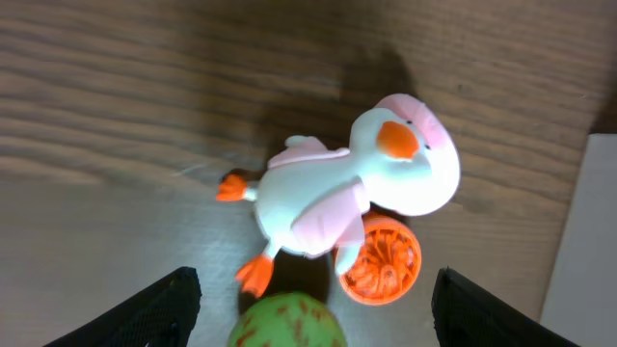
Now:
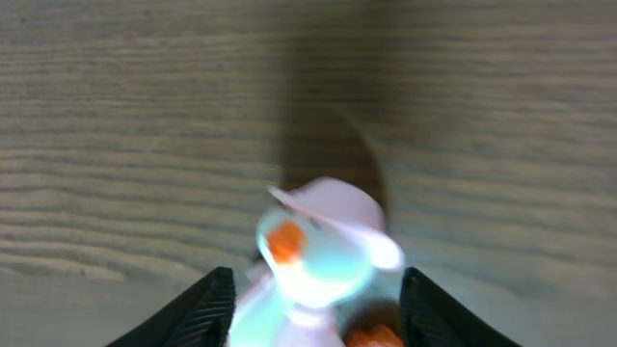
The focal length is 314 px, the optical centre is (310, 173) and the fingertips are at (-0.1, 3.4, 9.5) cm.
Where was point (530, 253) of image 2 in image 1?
[482, 179]
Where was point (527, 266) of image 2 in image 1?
[478, 189]
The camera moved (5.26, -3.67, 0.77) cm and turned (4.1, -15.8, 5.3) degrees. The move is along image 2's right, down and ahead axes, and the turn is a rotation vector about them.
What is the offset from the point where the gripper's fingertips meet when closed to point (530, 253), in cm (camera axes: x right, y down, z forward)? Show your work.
In image 1: (482, 179)
Lens distortion: small
With the camera's turn undone = (482, 179) rotated by (-4.1, 15.8, -5.3) degrees = (620, 181)
Disparity in x = 620 - 530 = 90 px
Pixels from centre = 620 - 310 = 310 px
Depth = (focal length * move right - pixels from centre * move ahead) / disparity = (314 * 5.26 - 310 * 0.77) / 90 = (1651.64 - 238.7) / 90 = 1412.94 / 90 = 15.7 cm
Right of the camera ≈ 11.2 cm
Down from the camera ≈ 4.0 cm
Offset = (right, down, depth) - fingertips = (11.2, 4.0, 15.7) - (-0.1, 3.4, 9.5) = (11.3, 0.6, 6.2) cm
Would the fingertips close on that exact spot? no
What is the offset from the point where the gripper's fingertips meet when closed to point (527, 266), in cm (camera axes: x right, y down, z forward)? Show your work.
In image 1: (478, 189)
Lens distortion: small
With the camera's turn undone = (478, 189) rotated by (-4.1, 15.8, -5.3) degrees = (616, 194)
Disparity in x = 616 - 527 = 89 px
Pixels from centre = 616 - 310 = 306 px
Depth = (focal length * move right - pixels from centre * move ahead) / disparity = (314 * 5.26 - 306 * 0.77) / 89 = (1651.64 - 235.62) / 89 = 1416.02 / 89 = 15.9 cm
Right of the camera ≈ 11.2 cm
Down from the camera ≈ 4.7 cm
Offset = (right, down, depth) - fingertips = (11.2, 4.7, 15.9) - (-0.1, 3.4, 9.5) = (11.3, 1.3, 6.4) cm
Would the fingertips close on that exact spot? no
